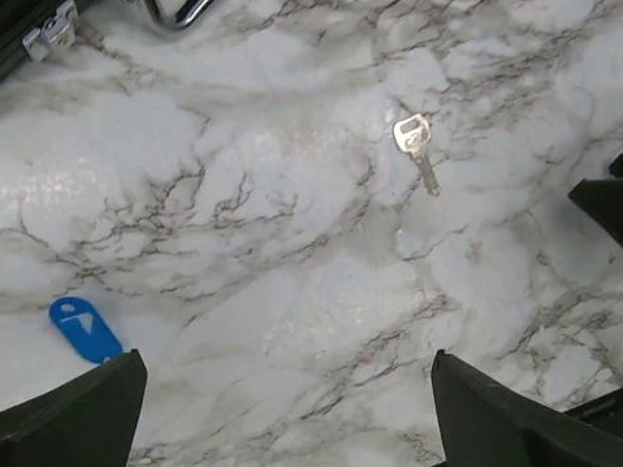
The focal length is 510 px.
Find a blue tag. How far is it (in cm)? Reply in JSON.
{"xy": [73, 315], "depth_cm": 25.9}
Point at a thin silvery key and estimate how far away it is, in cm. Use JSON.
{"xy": [411, 133], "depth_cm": 32.0}
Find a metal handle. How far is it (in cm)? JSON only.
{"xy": [197, 7], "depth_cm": 25.9}
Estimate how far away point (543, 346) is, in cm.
37.9
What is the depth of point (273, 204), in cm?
29.5
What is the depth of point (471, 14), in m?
0.325
